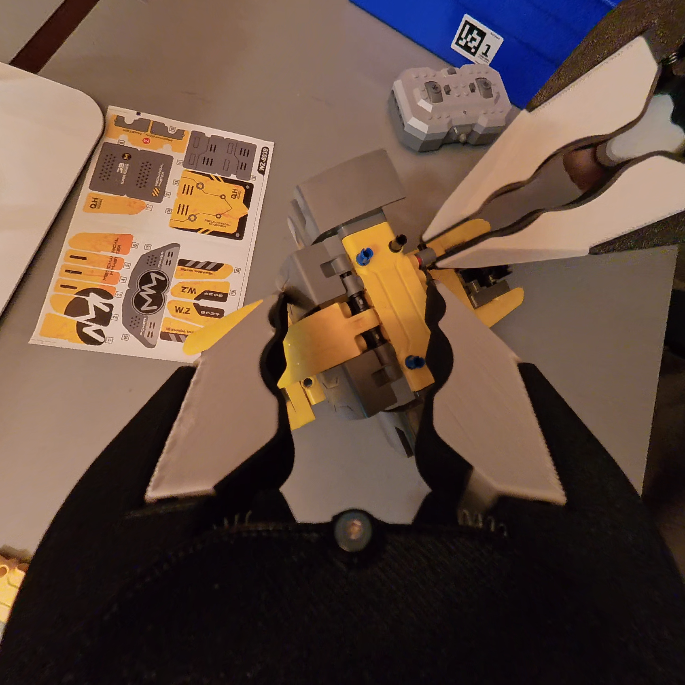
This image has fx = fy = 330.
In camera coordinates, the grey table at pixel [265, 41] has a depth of 11.1in.
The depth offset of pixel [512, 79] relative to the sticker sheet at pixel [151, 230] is 1.6in.
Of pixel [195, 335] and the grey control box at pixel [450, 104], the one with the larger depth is the grey control box at pixel [450, 104].
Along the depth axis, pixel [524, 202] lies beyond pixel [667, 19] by 7.6in.
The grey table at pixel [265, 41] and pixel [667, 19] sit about 11.9in from each other.
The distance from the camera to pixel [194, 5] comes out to 10.9in.
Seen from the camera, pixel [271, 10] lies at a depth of 11.3in.
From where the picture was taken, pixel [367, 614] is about 1.8in away.
